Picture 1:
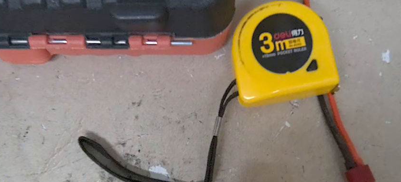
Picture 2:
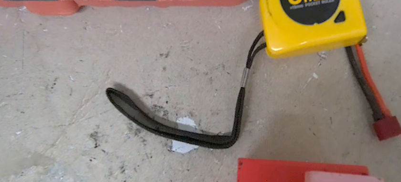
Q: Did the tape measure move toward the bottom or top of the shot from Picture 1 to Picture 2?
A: top
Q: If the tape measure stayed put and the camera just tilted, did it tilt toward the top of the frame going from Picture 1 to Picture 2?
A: no
